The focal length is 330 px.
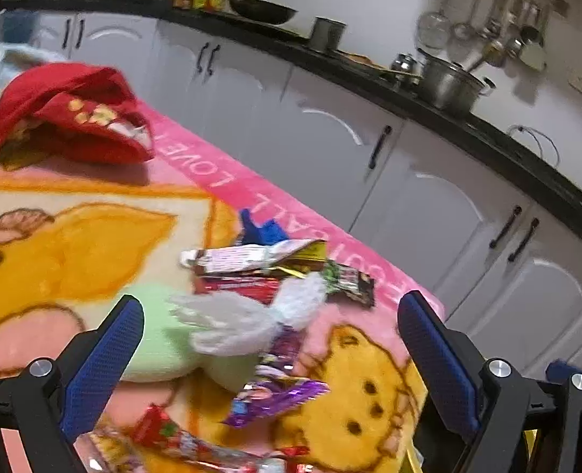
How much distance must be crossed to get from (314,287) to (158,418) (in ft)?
0.502

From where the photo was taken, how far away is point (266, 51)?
960mm

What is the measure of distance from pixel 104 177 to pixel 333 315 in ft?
1.014

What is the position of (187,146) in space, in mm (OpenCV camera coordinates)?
(-167, -145, 505)

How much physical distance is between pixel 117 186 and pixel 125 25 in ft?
4.104

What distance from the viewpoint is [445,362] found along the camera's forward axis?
0.267 ft

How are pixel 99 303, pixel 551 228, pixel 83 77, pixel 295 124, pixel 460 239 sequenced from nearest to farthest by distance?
pixel 99 303, pixel 83 77, pixel 551 228, pixel 460 239, pixel 295 124

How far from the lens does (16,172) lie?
0.952ft

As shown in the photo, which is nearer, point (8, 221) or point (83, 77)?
point (8, 221)

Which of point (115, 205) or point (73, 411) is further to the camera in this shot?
point (115, 205)

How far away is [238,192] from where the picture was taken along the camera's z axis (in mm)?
444

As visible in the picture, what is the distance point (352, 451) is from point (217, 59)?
1.242m

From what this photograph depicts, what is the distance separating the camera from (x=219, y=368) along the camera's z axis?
0.203m

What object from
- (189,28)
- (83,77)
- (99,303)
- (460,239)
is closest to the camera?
(99,303)

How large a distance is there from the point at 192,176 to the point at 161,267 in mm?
183

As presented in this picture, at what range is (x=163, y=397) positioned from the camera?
19.5cm

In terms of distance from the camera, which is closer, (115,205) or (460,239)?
(115,205)

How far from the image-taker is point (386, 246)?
2.999ft

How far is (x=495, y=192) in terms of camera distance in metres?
0.691

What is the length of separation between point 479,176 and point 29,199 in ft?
2.828

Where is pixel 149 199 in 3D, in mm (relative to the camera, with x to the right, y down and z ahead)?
(-164, -41, 357)

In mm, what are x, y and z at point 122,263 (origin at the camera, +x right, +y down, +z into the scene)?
(-151, 26, 271)

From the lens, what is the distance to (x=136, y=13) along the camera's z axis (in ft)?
3.632
